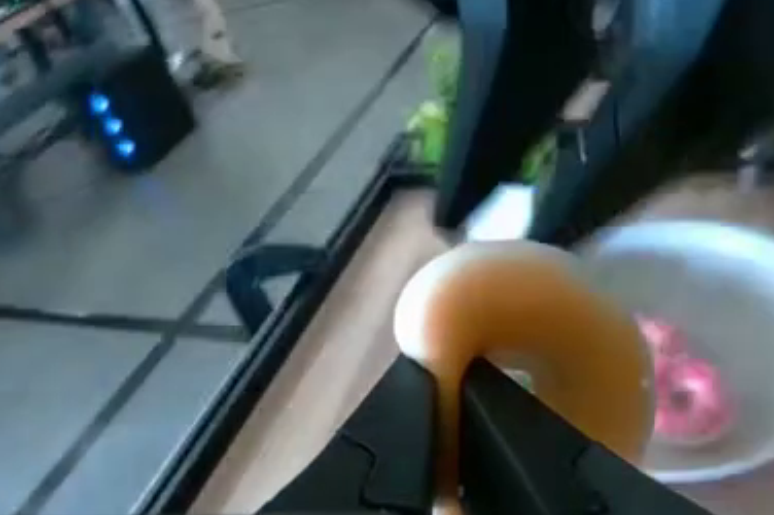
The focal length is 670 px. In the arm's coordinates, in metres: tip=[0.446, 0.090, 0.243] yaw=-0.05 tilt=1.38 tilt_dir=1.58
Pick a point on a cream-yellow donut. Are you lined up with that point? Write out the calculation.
Cream-yellow donut: pixel (499, 301)
Where the gripper would land if lowered vertically: (457, 391)
Gap right in the picture ≈ 0.010 m
Gap up in the picture ≈ 0.002 m
Picture right, in the arm's axes = (cos(yaw), sin(yaw)) = (cos(-0.05), sin(-0.05)) = (0.999, -0.050)
Picture up, in the arm's axes = (-sin(yaw), cos(yaw)) = (0.050, 0.999)
Move = gap right × picture right + gap up × picture up = 0.010 × (0.999, -0.050) + 0.002 × (0.050, 0.999) = (0.010, 0.001) m
Target = tip + move = (0.446, 0.090) + (0.010, 0.001) = (0.456, 0.091) m
Length of the move = √(0.010² + 0.001²) = 0.010 m
Lined up (within 0.02 m)? 0.010 < 0.02, so yes
